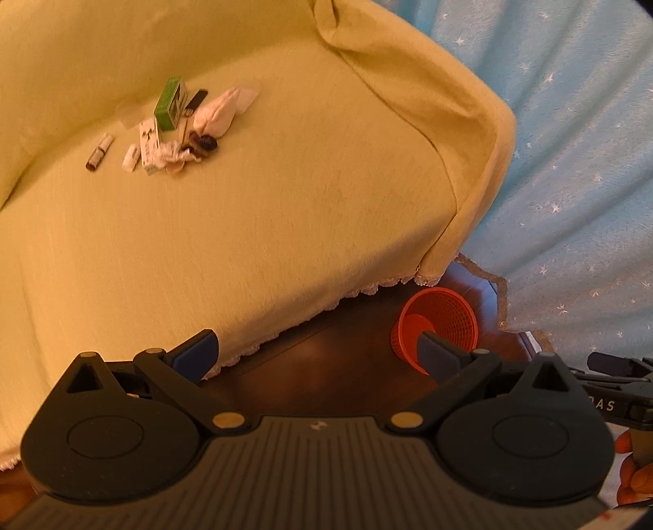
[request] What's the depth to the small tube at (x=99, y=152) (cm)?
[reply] around 49.9 cm
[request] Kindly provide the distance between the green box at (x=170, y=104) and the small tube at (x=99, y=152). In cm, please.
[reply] around 19.3 cm
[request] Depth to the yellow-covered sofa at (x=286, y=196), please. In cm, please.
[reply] around 50.3 cm
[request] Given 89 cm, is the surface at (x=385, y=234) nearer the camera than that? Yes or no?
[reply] yes
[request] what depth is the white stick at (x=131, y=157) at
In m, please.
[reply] around 0.490 m
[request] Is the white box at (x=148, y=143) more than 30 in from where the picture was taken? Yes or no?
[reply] no
